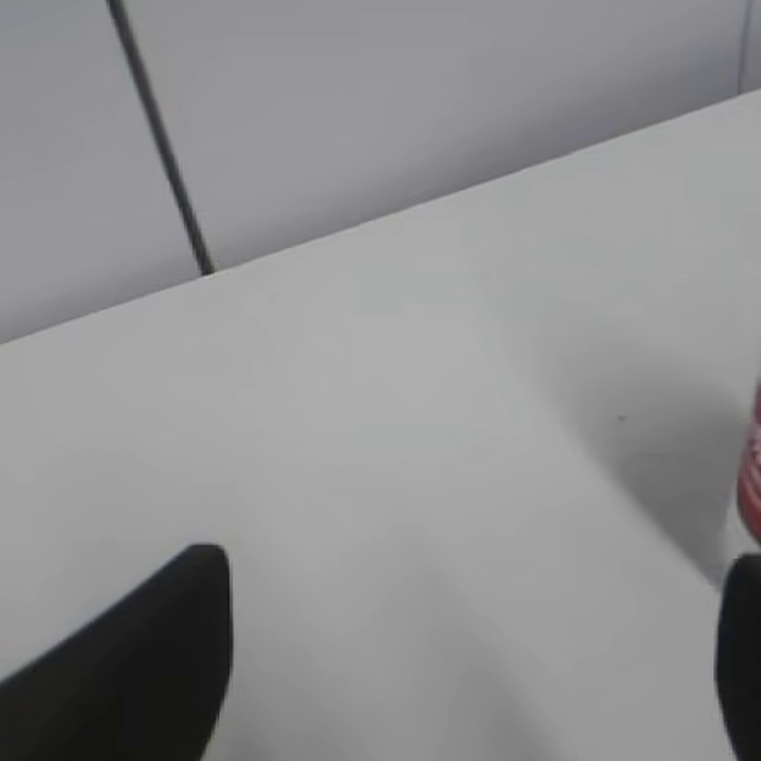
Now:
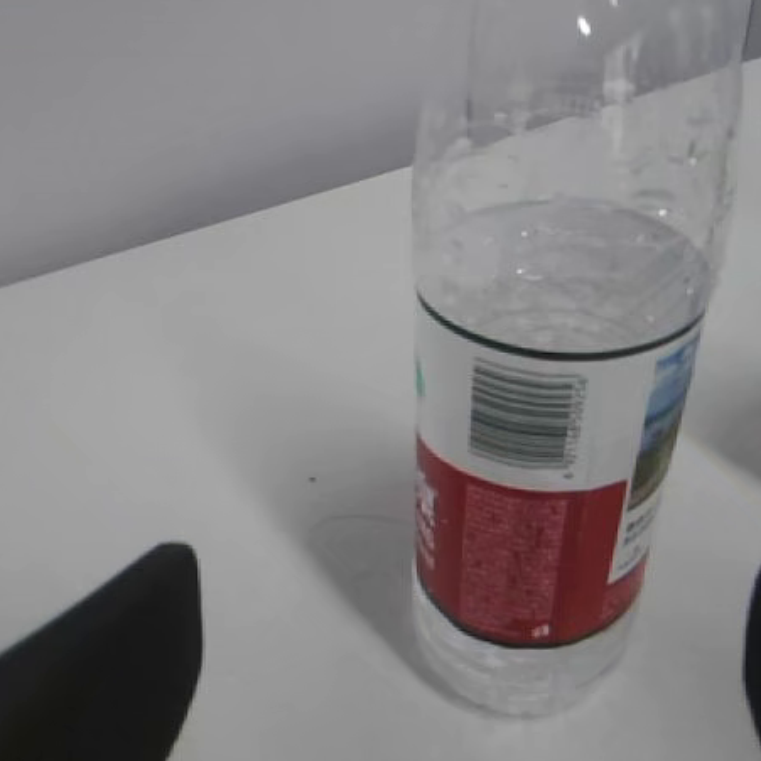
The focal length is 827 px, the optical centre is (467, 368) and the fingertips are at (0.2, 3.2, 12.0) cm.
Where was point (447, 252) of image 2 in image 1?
out of view
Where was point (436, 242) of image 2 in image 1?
out of view
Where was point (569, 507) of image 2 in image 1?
out of view
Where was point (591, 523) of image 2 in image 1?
out of view
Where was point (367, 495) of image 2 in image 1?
[674, 437]
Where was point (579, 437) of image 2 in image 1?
out of view
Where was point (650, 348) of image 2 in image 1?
out of view
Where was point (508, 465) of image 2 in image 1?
out of view
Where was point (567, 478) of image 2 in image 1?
out of view
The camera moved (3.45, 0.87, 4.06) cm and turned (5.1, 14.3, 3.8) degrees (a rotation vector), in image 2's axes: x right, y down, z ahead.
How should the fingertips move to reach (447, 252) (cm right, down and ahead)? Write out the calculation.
Same point in image 1: out of view, so can't triangulate
Depth by eye ≈ 16.1 cm
Right of the camera = (x - centre x) * depth / focal length = (447 - 467) * 16.1 / 827 = -0.4 cm
Down from the camera = (y - centre y) * depth / focal length = (252 - 368) * 16.1 / 827 = -2.3 cm
Offset = (right, down, depth) - fingertips = (-0.4, -2.3, 16.1) - (0.2, 3.2, 12.0) = (-0.6, -5.5, 4.1) cm
Between the fingers? no
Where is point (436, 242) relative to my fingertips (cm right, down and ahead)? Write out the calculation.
Same point in image 1: out of view, so can't triangulate
Depth by eye ≈ 16.3 cm
Right of the camera = (x - centre x) * depth / focal length = (436 - 467) * 16.3 / 827 = -0.6 cm
Down from the camera = (y - centre y) * depth / focal length = (242 - 368) * 16.3 / 827 = -2.5 cm
Offset = (right, down, depth) - fingertips = (-0.6, -2.5, 16.3) - (0.2, 3.2, 12.0) = (-0.8, -5.7, 4.3) cm
Between the fingers? no
